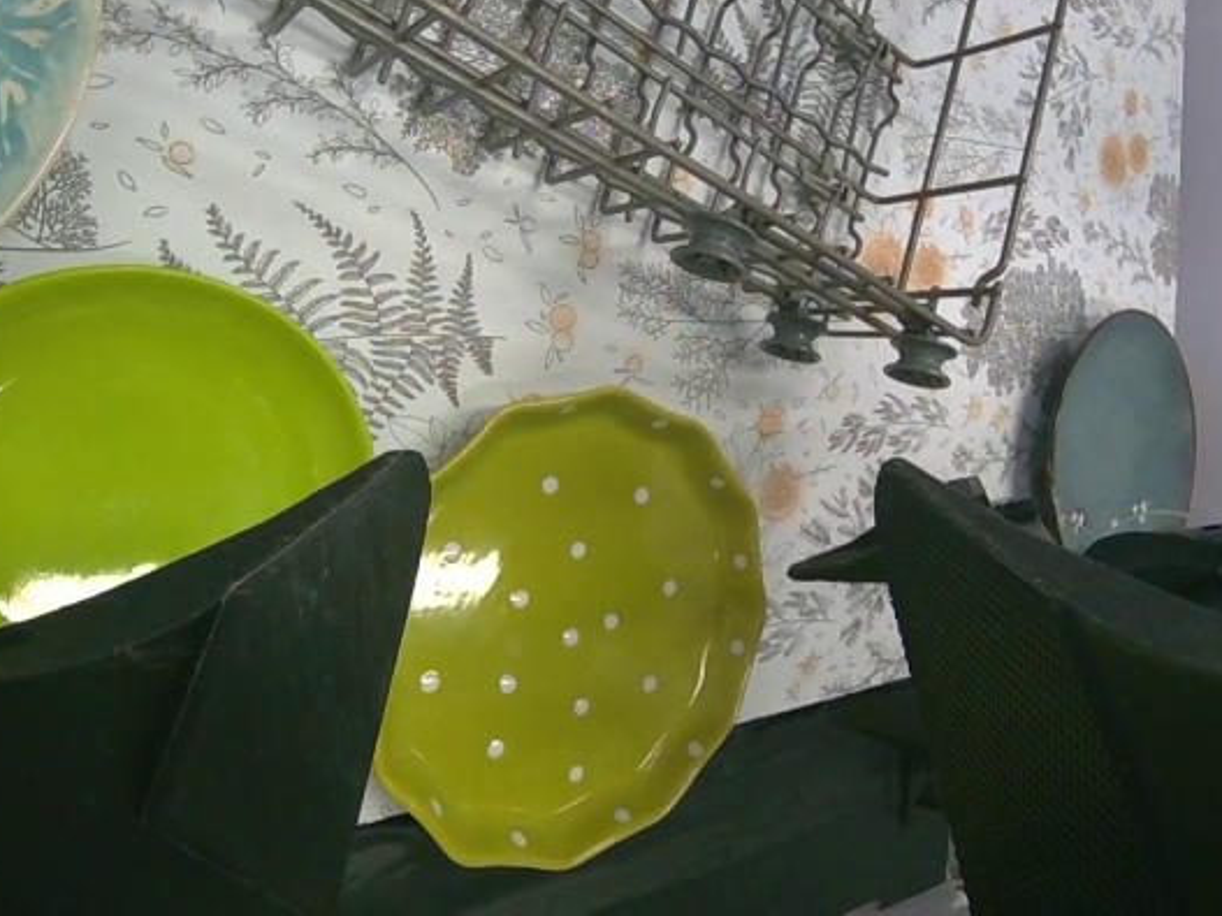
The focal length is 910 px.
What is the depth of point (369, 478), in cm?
13.1
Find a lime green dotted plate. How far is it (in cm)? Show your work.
Position in the image: (580, 643)
Endpoints: (530, 866), (633, 395)
Size in pixels = sqrt((633 - 530)**2 + (866 - 395)**2) = 482 px
Actual size ~ 19.3 cm
Distance from the camera = focal length * actual size / size in pixels = 910 * 19.3 / 482 = 36.4 cm
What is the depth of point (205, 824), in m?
0.080
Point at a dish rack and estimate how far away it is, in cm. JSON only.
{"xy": [719, 22], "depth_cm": 42.9}
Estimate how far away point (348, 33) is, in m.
0.320
